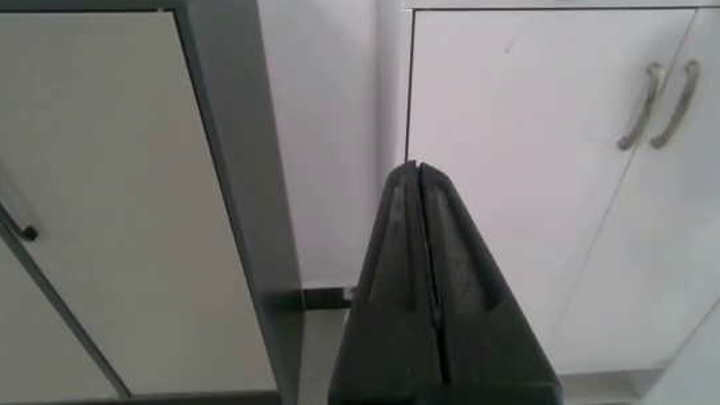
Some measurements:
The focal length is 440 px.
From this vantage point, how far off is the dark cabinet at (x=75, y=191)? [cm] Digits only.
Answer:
52.6
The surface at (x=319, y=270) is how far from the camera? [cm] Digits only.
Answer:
104.8
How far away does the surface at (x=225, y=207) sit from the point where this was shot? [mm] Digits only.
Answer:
556
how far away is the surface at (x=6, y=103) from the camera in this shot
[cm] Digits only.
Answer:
45.7
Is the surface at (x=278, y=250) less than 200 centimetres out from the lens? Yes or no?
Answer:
yes
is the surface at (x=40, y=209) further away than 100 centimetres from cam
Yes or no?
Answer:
no
